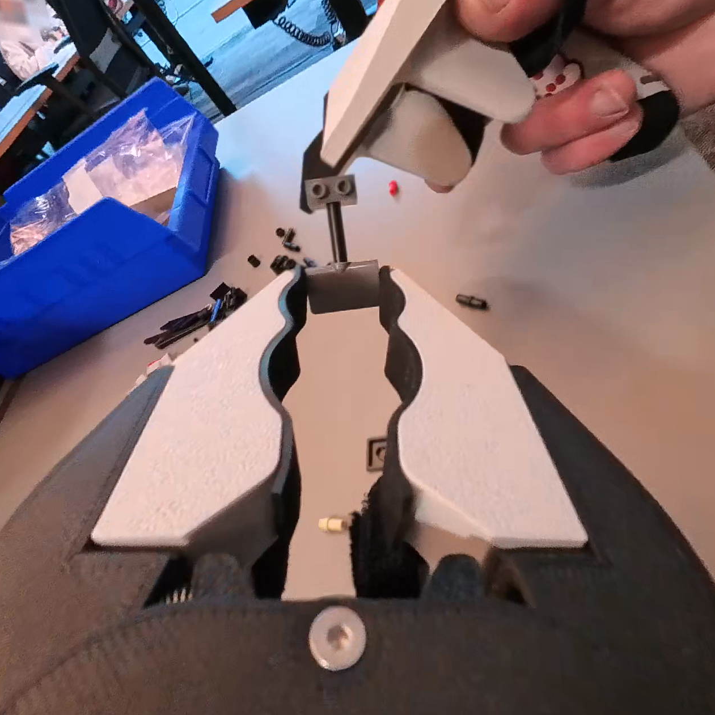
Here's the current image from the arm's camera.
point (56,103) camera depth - 1975 mm
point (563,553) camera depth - 65 mm
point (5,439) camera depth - 413 mm
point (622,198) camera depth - 230 mm
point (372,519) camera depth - 206 mm
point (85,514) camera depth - 66 mm
